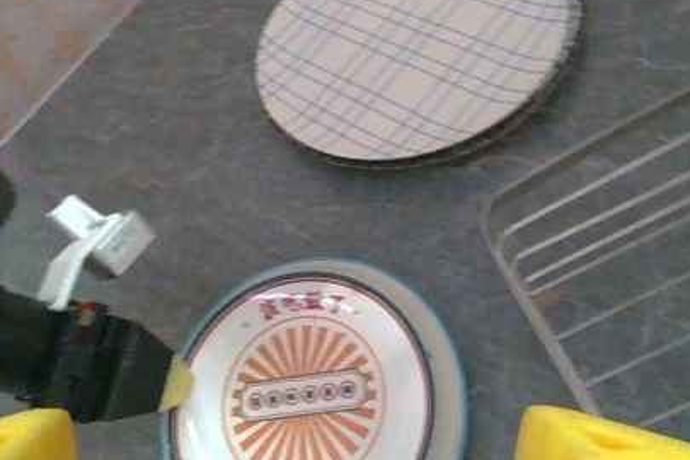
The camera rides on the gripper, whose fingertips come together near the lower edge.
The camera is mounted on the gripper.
After a 44cm push forward along its pointing axis, is the end effector still shy of the dish rack located at <663, 254>? -> no
The dish rack located at <663, 254> sits on which side of the fingers, left or right? -> right
